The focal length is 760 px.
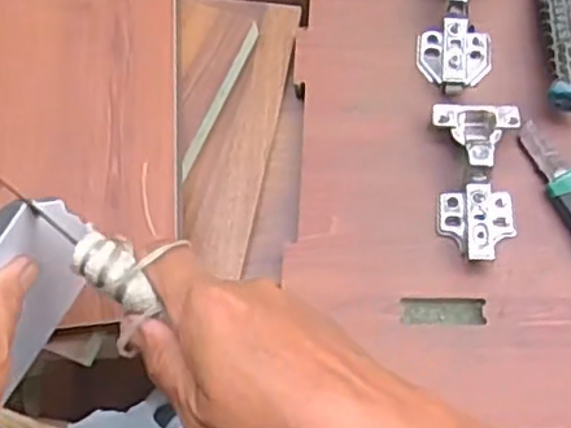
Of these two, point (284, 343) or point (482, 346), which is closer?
point (284, 343)

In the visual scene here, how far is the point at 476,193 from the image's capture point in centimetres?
47.8

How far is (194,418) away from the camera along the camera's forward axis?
0.955ft

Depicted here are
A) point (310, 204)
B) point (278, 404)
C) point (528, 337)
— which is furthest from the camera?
point (310, 204)

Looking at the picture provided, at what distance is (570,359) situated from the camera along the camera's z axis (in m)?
0.457

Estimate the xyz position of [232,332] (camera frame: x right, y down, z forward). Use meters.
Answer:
(-0.019, 0.044, 0.290)

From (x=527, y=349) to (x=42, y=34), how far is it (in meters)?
0.397

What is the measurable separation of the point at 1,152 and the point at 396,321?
0.281 metres

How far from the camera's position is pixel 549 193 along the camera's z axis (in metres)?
0.487

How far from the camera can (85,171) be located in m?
0.514

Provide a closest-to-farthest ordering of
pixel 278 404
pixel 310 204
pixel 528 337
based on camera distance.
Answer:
1. pixel 278 404
2. pixel 528 337
3. pixel 310 204

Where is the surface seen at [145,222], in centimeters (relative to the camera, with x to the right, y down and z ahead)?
(-8.8, 0.5, 49.9)

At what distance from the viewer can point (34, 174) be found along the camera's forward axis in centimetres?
51.5

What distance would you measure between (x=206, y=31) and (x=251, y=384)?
0.344 m

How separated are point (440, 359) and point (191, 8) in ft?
1.021

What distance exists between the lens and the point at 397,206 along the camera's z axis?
506mm

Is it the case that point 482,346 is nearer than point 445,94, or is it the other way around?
point 482,346

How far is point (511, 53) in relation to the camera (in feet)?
1.752

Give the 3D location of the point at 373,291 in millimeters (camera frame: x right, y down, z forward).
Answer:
(56, 49, 489)

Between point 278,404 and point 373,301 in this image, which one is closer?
point 278,404

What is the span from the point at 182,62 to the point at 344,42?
4.68 inches

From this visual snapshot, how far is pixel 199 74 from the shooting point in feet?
1.809

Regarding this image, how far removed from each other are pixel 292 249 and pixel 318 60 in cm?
14.5
